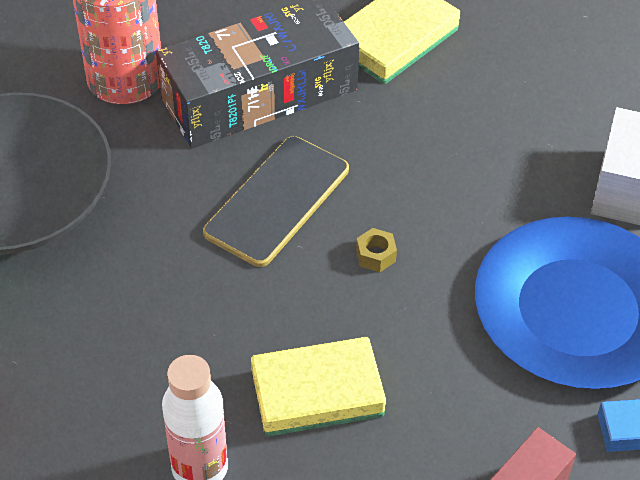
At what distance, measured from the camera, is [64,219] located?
1211 mm

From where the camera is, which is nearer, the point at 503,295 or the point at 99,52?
the point at 503,295

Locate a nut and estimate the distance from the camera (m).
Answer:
(376, 258), 1.177 m

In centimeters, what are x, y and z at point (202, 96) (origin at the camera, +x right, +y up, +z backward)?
(-10.6, 13.0, -123.2)

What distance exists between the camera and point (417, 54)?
1.347m

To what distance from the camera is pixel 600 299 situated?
1169mm

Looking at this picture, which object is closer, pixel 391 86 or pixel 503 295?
pixel 503 295

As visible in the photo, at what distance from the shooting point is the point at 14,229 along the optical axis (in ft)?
3.968

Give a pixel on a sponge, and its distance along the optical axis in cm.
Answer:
(317, 386), 108.6 cm

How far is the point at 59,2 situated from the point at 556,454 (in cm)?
71.3

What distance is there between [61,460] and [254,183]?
1.040 ft

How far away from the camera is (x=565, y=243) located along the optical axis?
1199 mm

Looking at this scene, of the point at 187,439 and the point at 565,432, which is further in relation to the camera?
the point at 565,432

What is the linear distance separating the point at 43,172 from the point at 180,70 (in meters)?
0.157

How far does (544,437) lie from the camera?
3.389 ft

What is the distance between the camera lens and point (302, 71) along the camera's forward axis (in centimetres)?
127.0

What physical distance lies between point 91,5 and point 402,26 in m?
0.316

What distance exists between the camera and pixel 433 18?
1356 mm

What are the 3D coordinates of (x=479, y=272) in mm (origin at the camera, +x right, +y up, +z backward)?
(137, -28, -1171)
